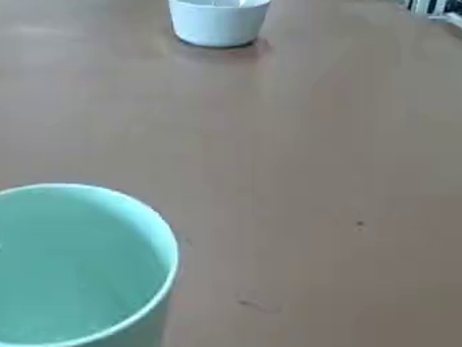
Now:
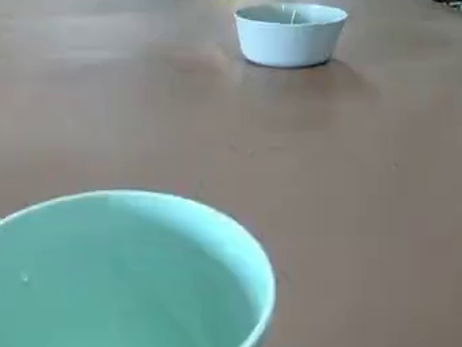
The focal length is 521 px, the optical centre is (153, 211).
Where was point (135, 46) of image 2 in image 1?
[77, 22]
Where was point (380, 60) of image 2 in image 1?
[303, 42]
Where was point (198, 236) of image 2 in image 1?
[82, 209]
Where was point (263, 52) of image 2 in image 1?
[194, 33]
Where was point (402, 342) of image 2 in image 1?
[270, 291]
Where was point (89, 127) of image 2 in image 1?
[26, 105]
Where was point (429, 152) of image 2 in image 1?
[326, 131]
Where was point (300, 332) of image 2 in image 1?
[191, 285]
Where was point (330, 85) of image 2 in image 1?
[253, 66]
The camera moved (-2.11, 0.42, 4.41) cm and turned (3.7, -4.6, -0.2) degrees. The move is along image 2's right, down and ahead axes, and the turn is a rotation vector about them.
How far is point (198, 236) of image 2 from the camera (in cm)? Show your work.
Same point in image 1: (82, 209)
Lens distortion: small
Corrected for the turn = (82, 209) rotated by (-3.7, 4.6, 0.2) degrees = (124, 242)
Disparity in x = 124 − 198 = -74 px
Pixels from centre = 124 − 153 = -29 px
Depth = (focal length × move right − pixels from centre × move ahead) / disparity = (521 × (-2.11) − (-29) × 4.41) / (-74) = (-1099.31 − (-127.89)) / (-74) = -971.42 / (-74) = 13.1 cm
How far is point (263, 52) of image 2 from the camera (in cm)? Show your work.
Same point in image 1: (194, 33)
Lens distortion: small
Corrected for the turn = (194, 33) rotated by (-3.7, 4.6, 0.2) degrees = (236, 69)
Disparity in x = 236 − 263 = -27 px
Pixels from centre = 236 − 153 = 83 px
Depth = (focal length × move right − pixels from centre × move ahead) / disparity = (521 × (-2.11) − 83 × 4.41) / (-27) = (-1099.31 − 366.03) / (-27) = -1465.34 / (-27) = 54.3 cm
